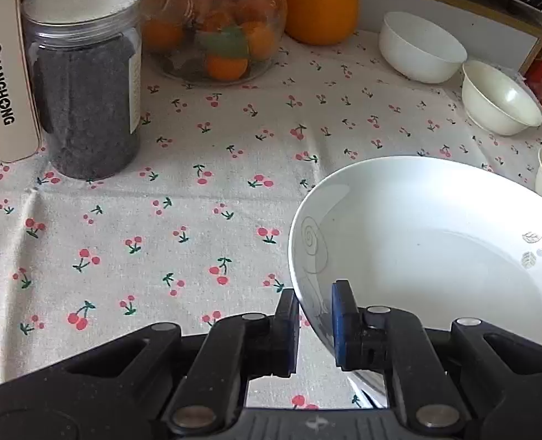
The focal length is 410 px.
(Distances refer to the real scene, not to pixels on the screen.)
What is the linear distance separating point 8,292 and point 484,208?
27.1cm

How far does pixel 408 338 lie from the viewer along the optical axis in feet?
0.293

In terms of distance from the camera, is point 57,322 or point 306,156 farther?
point 306,156

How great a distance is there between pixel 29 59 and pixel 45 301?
0.132 m

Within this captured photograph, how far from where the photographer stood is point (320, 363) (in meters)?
0.215

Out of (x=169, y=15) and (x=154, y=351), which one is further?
(x=169, y=15)

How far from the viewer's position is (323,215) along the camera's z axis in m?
0.185

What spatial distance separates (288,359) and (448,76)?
416mm

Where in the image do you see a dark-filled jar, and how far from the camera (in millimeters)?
(90,78), 203 millimeters

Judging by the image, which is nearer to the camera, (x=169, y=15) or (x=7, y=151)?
(x=7, y=151)

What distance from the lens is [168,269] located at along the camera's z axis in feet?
0.765

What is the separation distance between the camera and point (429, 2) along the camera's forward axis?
19.02 inches

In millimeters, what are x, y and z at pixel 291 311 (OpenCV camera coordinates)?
(6, 27, 121)

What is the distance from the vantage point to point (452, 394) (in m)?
0.063

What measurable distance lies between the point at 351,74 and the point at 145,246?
11.23 inches

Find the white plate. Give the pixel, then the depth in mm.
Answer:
(453, 251), 195 mm

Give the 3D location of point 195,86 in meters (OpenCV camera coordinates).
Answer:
(-0.066, -0.113, 0.337)

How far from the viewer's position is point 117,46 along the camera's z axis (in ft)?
0.651

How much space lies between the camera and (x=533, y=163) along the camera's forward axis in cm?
39.6
